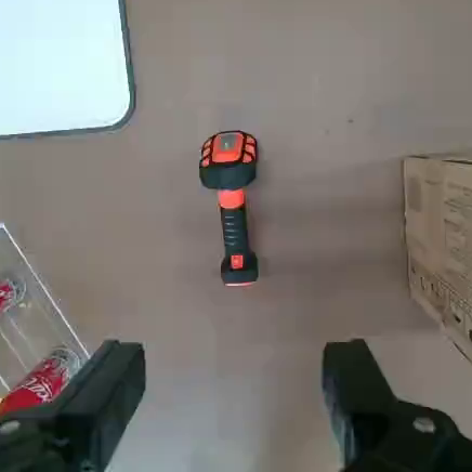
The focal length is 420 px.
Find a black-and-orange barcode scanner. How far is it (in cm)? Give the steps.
Pixel: (230, 152)
Edge pixels: (228, 131), (229, 285)
Size in pixels = sqrt((229 - 228)**2 + (285 - 131)**2) = 154 px
True size ~ 19.7 cm
Depth = focal length * true size / size in pixels = 420 * 19.7 / 154 = 53.7 cm
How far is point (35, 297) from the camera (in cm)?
62.1
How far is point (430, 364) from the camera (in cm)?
62.8
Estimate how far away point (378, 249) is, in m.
0.596
